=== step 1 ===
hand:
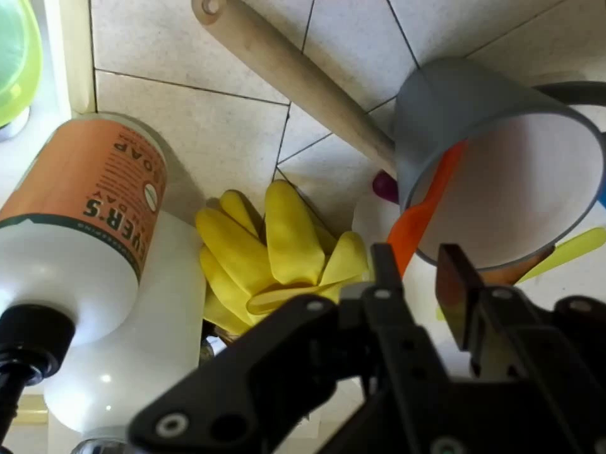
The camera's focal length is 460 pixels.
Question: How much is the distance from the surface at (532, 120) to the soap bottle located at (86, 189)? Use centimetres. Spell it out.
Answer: Twenty-two centimetres.

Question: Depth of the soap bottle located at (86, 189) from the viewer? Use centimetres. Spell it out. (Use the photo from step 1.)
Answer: Twenty-two centimetres.

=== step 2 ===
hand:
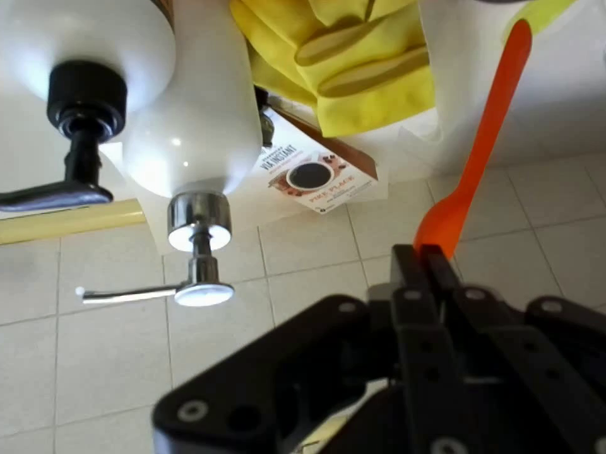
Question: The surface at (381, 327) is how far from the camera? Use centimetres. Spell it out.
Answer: Twelve centimetres.

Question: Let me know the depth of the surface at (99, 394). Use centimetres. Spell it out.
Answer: Forty-six centimetres.

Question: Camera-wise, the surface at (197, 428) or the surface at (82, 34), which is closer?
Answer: The surface at (197, 428).

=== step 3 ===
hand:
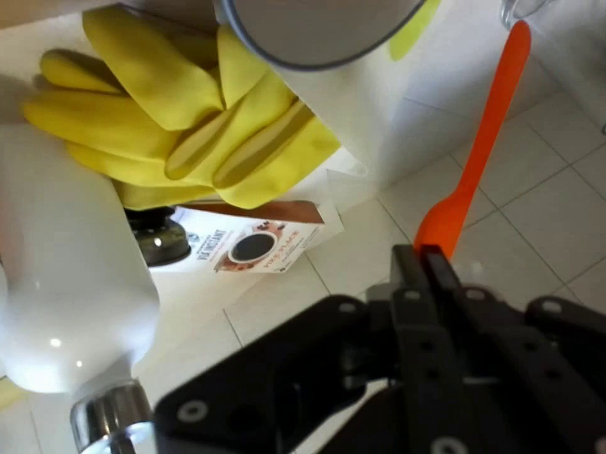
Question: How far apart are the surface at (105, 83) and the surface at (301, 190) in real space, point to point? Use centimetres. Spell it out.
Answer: Twenty-four centimetres.

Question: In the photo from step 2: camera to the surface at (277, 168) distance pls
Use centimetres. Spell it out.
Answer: Forty-six centimetres.

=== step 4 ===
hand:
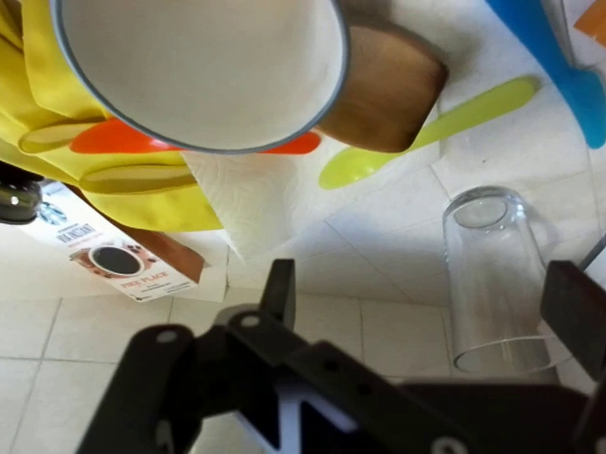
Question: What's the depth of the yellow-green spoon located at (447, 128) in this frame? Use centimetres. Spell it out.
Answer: Thirty-one centimetres.

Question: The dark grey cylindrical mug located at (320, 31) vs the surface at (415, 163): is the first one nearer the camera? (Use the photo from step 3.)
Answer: Yes.

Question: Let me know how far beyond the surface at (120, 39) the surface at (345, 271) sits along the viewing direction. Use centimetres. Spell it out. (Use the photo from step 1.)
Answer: Five centimetres.

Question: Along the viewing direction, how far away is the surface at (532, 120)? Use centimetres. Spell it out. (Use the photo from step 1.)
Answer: Twenty-three centimetres.

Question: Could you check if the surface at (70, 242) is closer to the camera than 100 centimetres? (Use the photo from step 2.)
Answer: Yes.

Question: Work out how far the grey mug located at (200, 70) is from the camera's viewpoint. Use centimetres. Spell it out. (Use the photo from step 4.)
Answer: Eighteen centimetres.

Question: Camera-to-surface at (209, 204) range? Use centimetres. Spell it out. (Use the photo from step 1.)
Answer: Thirty-two centimetres.

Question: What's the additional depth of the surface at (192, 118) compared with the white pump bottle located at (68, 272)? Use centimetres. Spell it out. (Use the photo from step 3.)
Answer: Four centimetres.

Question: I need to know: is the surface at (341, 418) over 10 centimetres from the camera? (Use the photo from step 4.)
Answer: No.

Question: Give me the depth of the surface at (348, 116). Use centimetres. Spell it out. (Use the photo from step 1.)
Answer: Twenty-seven centimetres.

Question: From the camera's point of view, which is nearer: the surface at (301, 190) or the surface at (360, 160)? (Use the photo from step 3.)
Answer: The surface at (360, 160).

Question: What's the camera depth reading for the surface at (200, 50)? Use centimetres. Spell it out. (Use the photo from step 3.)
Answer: Twenty-three centimetres.

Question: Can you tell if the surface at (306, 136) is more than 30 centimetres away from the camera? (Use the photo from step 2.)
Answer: Yes.

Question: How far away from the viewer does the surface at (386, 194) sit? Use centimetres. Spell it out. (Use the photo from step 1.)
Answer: Thirty-two centimetres.

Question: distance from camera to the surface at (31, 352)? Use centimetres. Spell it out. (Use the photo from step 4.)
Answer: Forty-six centimetres.

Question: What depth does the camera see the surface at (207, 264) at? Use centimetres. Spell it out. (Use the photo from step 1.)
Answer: Thirty centimetres.

